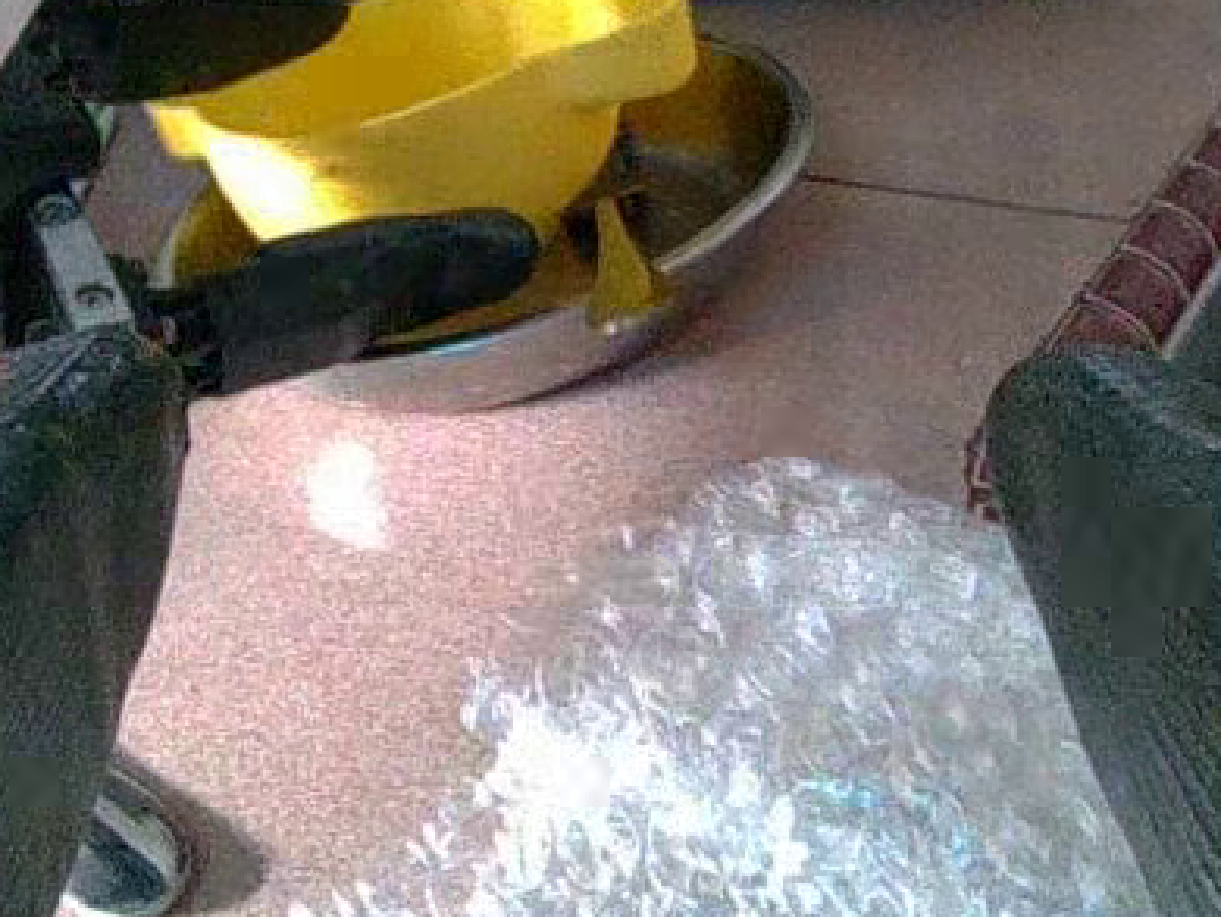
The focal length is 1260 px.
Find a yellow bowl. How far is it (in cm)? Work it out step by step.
Position in the image: (471, 89)
Endpoints: (161, 103), (624, 103)
Apparent span = 624 − 161 = 463 px
True span ≈ 10.4 cm
Distance = focal length × true span / apparent span = 1260 × 10.4 / 463 = 28.3 cm
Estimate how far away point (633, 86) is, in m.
0.283
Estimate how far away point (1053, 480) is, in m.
0.091
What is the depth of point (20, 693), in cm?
6.9
